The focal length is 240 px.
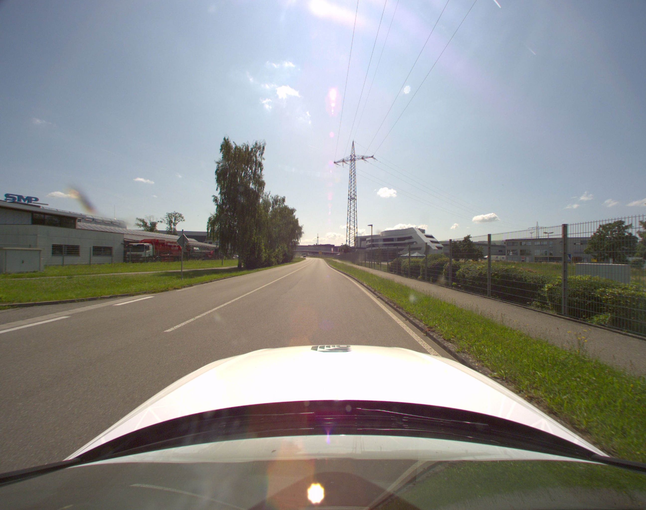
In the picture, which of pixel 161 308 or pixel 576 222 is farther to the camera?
pixel 161 308

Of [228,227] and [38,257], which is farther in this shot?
[228,227]

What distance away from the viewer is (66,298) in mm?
8219

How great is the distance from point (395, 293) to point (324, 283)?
232 inches

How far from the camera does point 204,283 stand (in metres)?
13.8

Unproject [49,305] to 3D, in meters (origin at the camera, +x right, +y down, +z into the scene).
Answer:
(-8.84, 1.62, 7.69)

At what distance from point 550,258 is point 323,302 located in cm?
603

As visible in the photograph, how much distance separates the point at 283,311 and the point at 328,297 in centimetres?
236

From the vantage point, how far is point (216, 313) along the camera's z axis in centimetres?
655

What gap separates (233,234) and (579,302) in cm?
2798

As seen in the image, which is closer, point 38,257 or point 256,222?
point 38,257

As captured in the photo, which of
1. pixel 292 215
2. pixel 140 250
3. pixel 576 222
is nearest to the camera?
pixel 576 222

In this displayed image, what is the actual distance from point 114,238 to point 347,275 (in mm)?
34889

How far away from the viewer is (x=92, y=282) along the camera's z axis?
11.6 m

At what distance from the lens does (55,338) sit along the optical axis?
15.6 feet

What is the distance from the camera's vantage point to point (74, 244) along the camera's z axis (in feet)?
92.6

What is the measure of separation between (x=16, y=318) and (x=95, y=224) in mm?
93063

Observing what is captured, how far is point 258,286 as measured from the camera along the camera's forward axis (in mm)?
12283

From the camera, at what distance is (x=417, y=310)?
5.71 metres

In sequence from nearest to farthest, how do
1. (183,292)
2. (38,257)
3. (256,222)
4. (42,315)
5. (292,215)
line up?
(42,315), (183,292), (38,257), (256,222), (292,215)

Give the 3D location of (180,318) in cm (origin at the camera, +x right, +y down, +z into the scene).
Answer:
(-374, 164, 615)

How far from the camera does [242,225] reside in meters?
26.7

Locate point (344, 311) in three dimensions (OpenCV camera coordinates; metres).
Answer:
(0.45, 1.55, 6.54)
